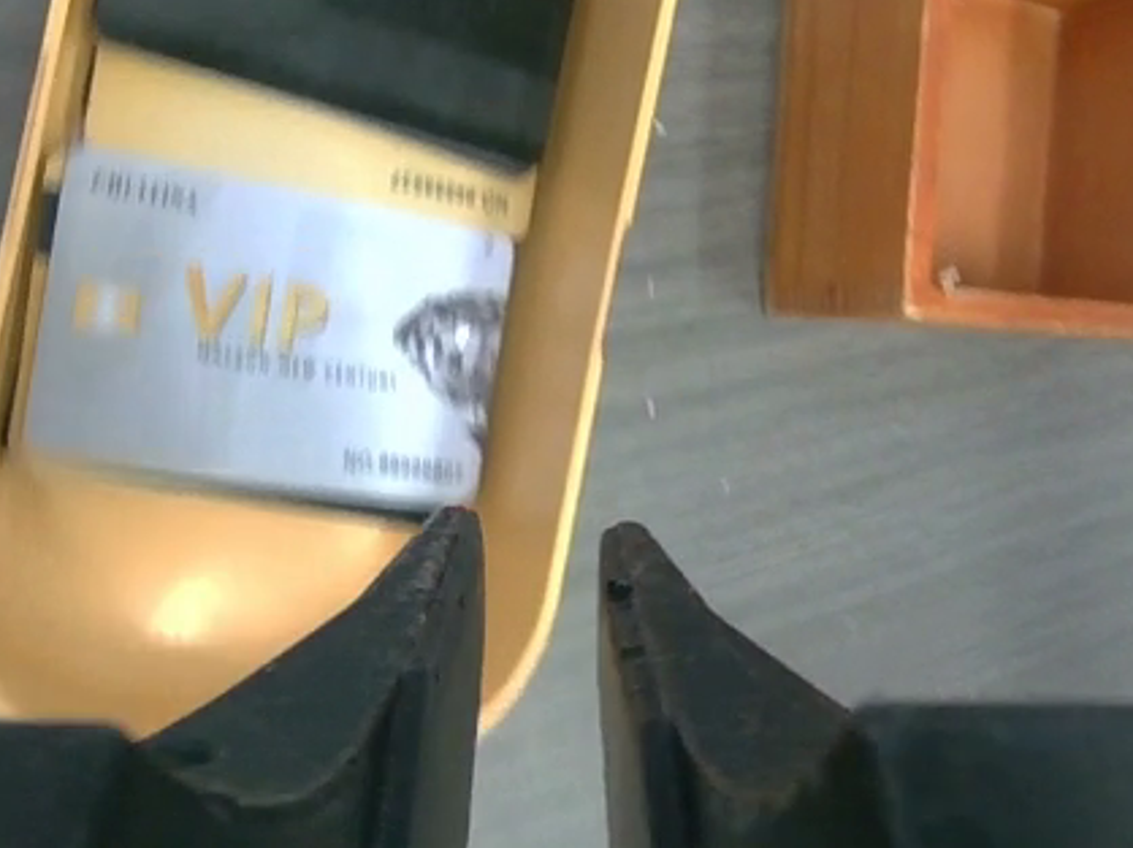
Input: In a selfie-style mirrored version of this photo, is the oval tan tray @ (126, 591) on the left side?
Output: no
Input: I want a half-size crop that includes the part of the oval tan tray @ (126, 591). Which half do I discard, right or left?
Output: right
